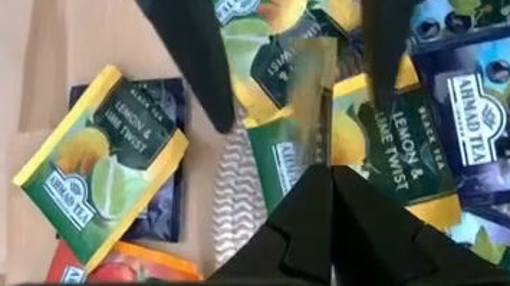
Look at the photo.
1. Width of the lemon-lime sachet at (x=105, y=160) please. Report lengths in m. Tell me briefly.
To grasp the lemon-lime sachet at (x=105, y=160), the gripper must open about 0.074 meters.
